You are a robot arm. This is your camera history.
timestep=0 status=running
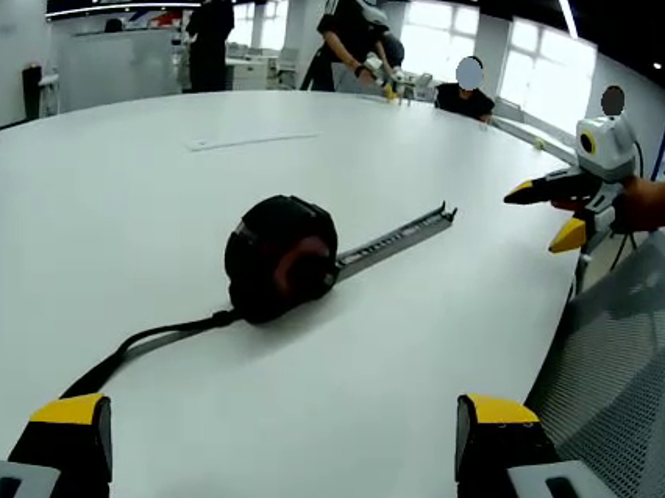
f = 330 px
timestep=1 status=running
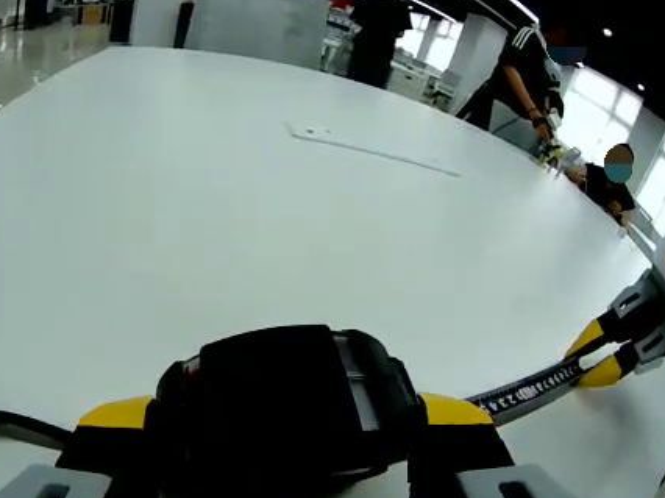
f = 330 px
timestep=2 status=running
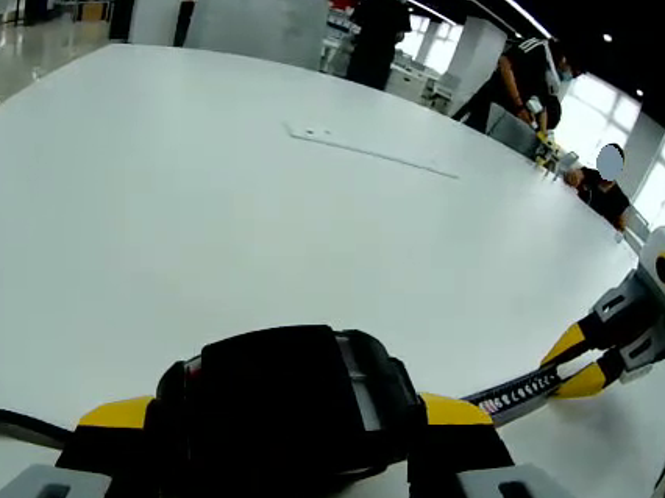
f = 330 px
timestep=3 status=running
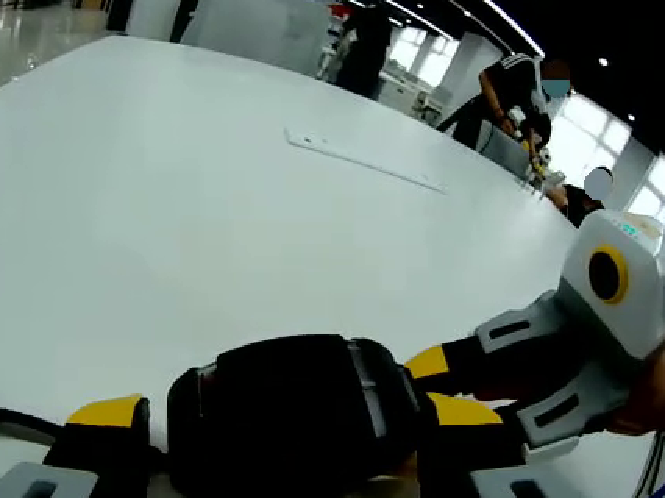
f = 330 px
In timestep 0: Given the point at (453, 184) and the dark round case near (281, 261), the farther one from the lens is the point at (453, 184).
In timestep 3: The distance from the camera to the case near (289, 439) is 6.7 centimetres.
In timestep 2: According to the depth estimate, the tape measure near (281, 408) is 7.1 centimetres from the camera.
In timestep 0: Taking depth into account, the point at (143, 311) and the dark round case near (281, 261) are 12.3 centimetres apart.
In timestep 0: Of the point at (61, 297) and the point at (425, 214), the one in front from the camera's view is the point at (61, 297).
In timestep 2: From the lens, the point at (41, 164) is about 21.1 centimetres away.
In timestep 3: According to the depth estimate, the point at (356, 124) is 68.0 centimetres from the camera.
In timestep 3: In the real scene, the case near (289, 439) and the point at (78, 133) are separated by 35.0 centimetres, point to point.
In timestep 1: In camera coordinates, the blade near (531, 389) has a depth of 19.8 centimetres.
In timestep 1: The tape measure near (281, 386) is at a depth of 7.4 centimetres.
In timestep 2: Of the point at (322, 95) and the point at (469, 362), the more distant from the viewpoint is the point at (322, 95).
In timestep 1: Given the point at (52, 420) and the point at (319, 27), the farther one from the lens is the point at (319, 27).
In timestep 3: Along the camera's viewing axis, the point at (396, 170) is 53.9 centimetres out.
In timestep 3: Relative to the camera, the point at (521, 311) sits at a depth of 17.0 centimetres.
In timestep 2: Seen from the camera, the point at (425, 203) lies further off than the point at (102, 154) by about 15.6 centimetres.
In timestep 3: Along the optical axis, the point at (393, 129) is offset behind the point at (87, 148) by 58.0 centimetres.
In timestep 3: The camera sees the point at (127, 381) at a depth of 12.6 centimetres.
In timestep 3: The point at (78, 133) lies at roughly 25.0 centimetres from the camera.
